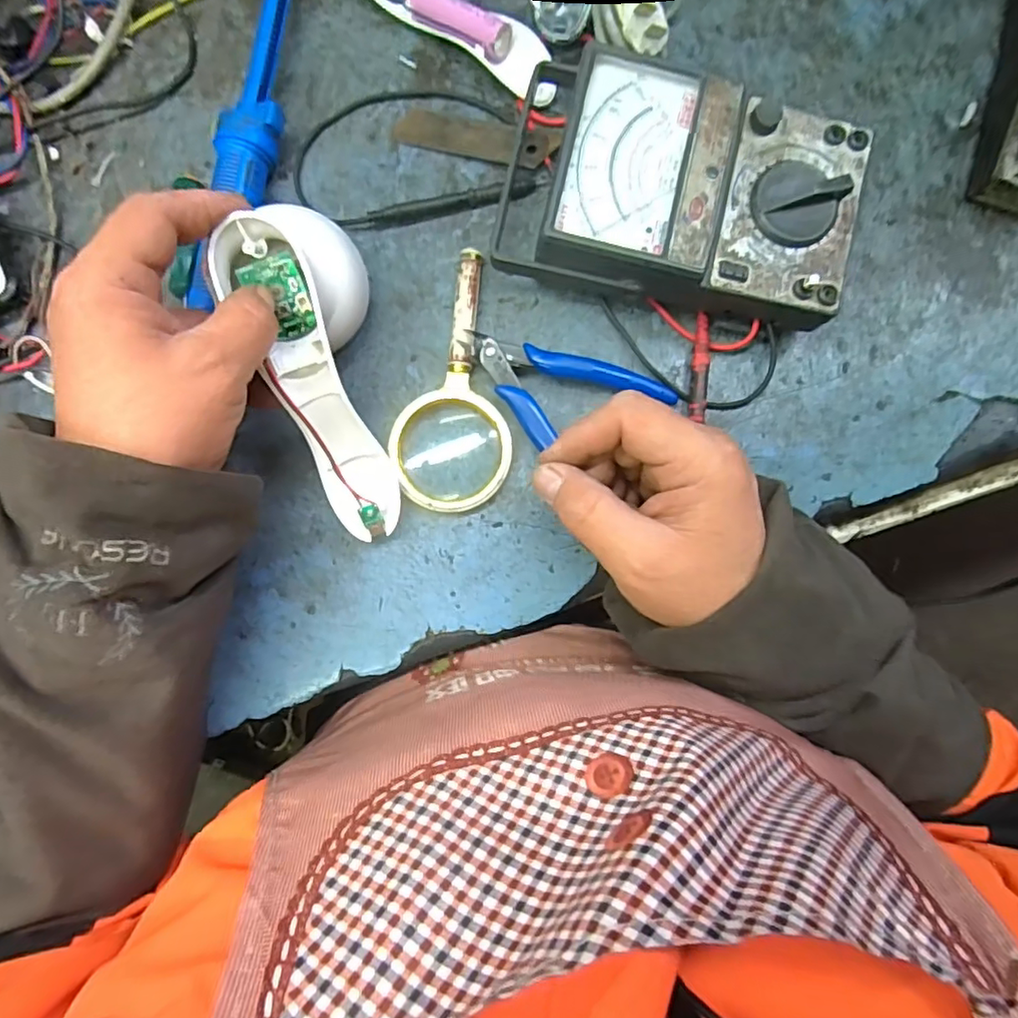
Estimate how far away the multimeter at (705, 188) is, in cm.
33.2
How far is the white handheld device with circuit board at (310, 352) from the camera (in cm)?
30.9
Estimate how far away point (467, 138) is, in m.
0.35
